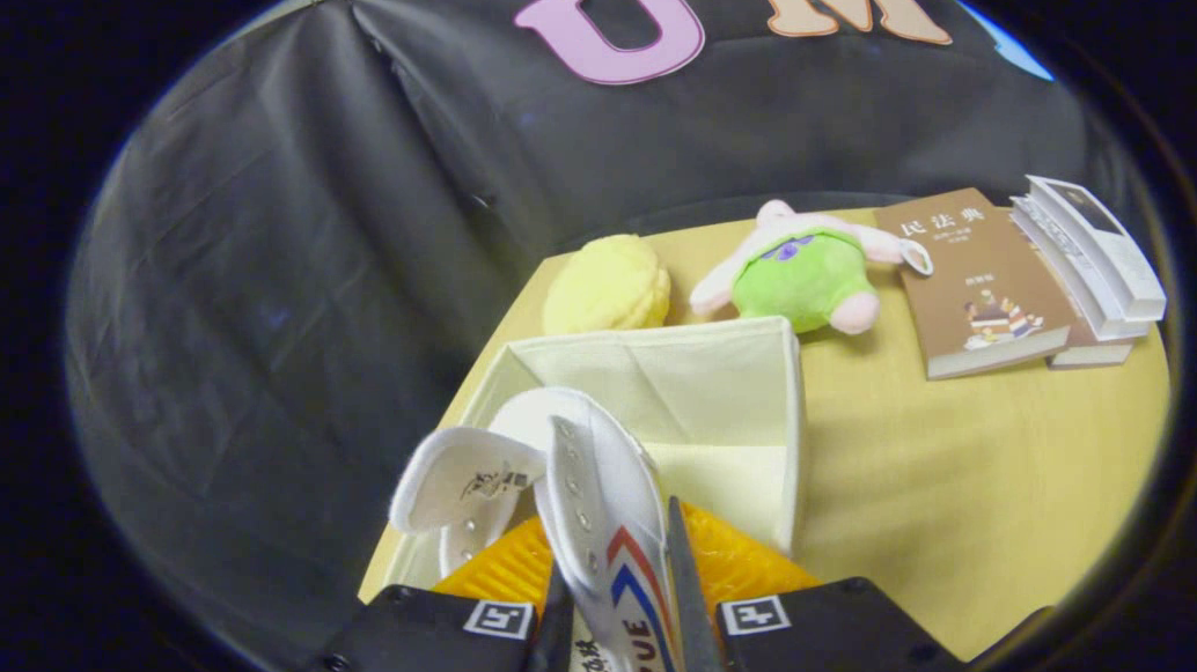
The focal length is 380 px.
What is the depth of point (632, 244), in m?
0.452
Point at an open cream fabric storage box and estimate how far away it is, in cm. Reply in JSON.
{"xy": [731, 386], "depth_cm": 22.7}
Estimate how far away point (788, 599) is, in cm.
6.5
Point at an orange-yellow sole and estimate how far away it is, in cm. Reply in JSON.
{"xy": [736, 565], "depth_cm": 9.4}
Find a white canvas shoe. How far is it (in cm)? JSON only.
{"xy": [597, 507], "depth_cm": 12.6}
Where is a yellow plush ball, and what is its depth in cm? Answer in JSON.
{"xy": [607, 286], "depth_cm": 40.7}
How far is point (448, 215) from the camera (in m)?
0.748
